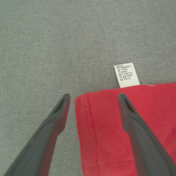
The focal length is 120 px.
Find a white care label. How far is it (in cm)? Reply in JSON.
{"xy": [126, 75], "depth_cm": 13.9}
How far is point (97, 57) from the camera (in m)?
0.15
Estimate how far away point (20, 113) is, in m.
0.15
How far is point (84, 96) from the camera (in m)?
0.13
